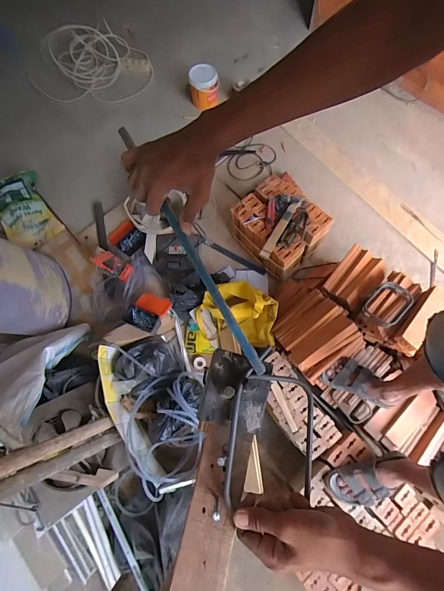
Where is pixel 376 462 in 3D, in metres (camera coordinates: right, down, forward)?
(0.467, 0.506, 0.955)

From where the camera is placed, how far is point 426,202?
1.540 metres

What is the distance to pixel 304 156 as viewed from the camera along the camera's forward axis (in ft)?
5.292

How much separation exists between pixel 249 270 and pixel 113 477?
988 millimetres

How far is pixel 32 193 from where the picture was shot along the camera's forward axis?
5.141 feet

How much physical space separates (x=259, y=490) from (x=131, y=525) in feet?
1.474

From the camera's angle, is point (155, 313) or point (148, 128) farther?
point (148, 128)

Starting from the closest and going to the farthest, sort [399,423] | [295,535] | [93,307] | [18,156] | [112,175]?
[295,535] < [399,423] < [93,307] < [112,175] < [18,156]

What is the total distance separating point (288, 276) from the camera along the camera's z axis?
1.419m

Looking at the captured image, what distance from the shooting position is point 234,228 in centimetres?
145.3

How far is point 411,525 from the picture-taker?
3.100 ft

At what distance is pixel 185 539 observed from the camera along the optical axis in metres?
0.357

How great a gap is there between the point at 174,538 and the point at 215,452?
2.721ft

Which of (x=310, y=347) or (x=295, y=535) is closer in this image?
(x=295, y=535)

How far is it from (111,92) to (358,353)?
6.838 feet

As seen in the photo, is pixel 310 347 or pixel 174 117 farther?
pixel 174 117

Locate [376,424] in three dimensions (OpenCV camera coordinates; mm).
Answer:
(524, 438, 1068)

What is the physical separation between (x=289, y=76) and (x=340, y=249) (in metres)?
1.251

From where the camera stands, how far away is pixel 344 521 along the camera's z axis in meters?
0.323

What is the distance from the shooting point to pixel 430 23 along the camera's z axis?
0.281 metres

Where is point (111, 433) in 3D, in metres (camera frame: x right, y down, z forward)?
(-0.380, 0.474, 1.081)

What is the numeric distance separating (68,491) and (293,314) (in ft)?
3.199

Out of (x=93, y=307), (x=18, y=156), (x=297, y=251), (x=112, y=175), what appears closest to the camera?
(x=297, y=251)
